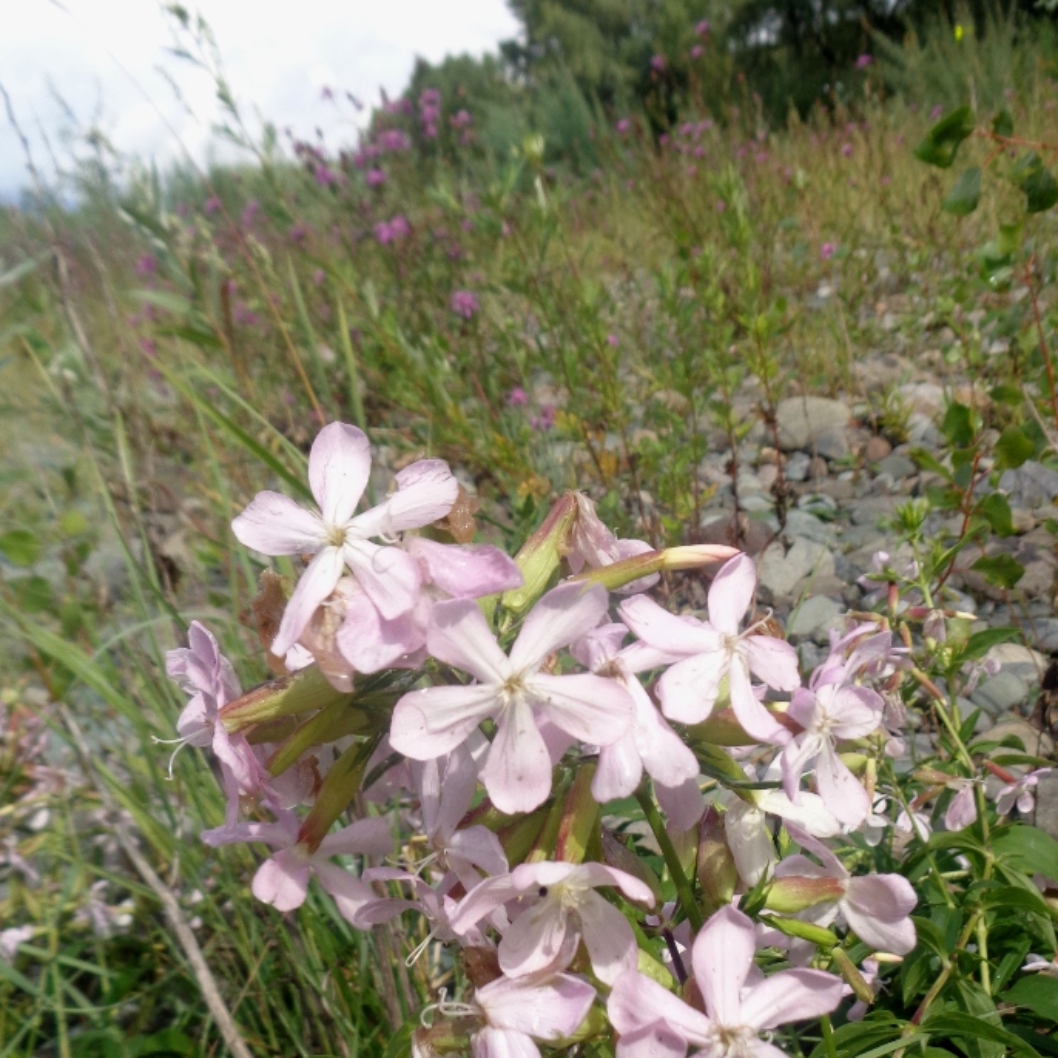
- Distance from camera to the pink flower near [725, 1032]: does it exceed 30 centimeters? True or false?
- False.
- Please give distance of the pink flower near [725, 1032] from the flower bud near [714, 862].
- The flower bud near [714, 862] lies at a distance from the pink flower near [725, 1032] of about 2.2 centimeters.
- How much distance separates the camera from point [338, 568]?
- From the look of it, point [338, 568] is 16.0 centimeters from the camera.
